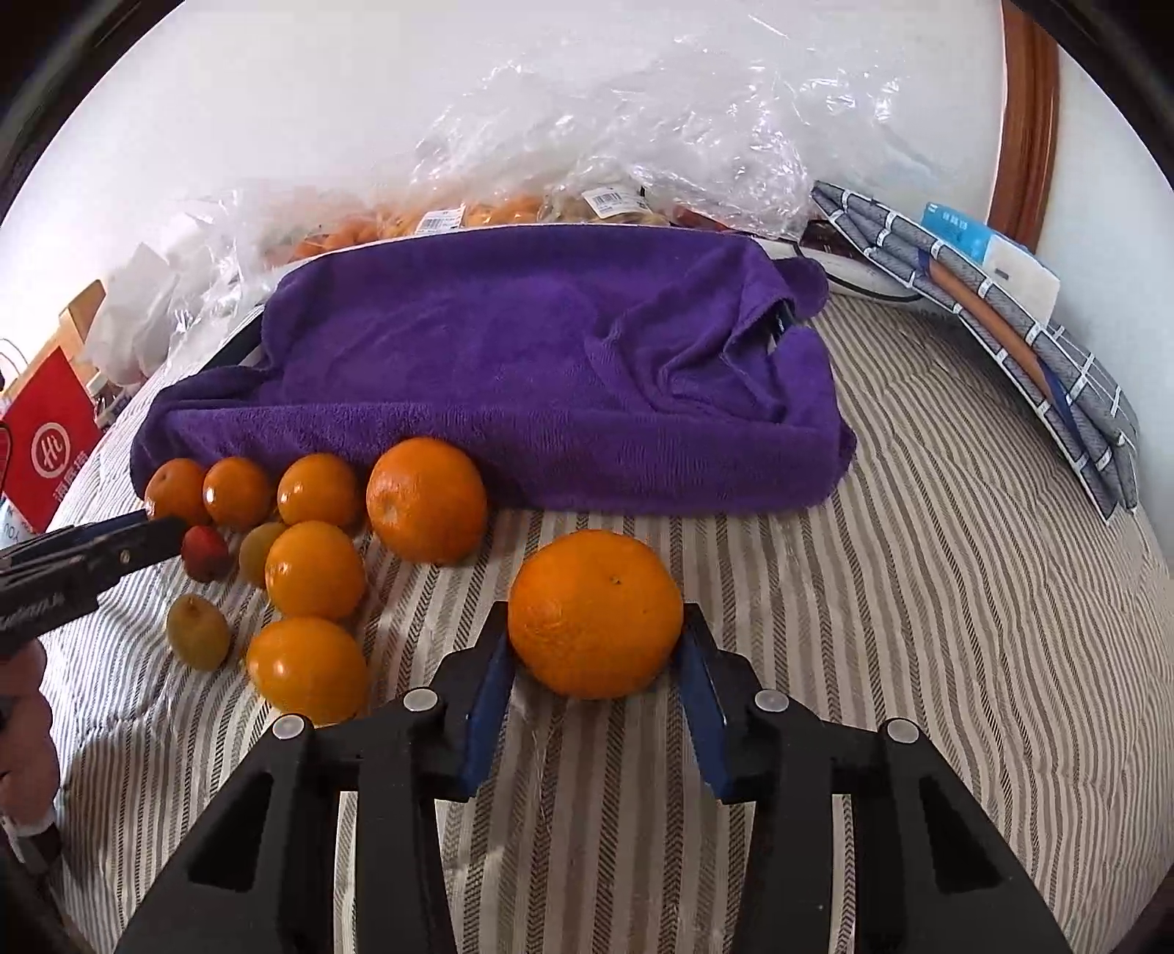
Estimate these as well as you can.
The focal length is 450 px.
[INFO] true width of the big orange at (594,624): 4.1 centimeters
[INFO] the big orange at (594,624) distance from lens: 9.6 centimeters
